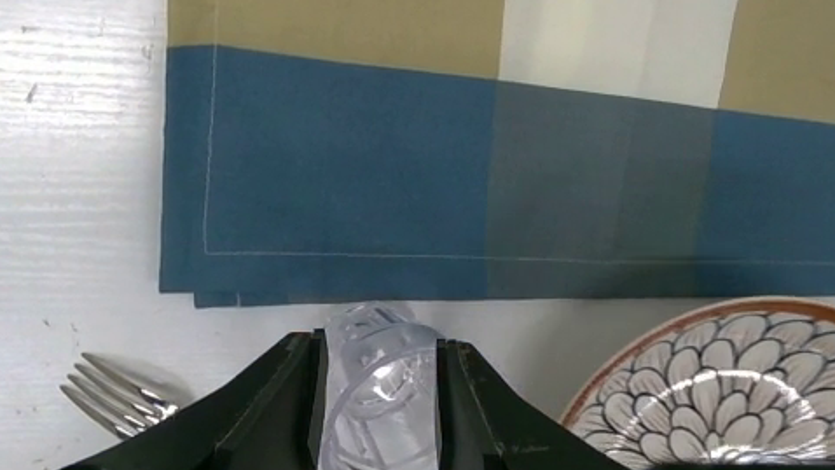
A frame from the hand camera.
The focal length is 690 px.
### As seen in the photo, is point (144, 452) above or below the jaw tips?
below

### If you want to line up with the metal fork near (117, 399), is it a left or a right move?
left

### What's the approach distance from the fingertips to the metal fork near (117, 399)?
about 7.5 centimetres

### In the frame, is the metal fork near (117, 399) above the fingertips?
no

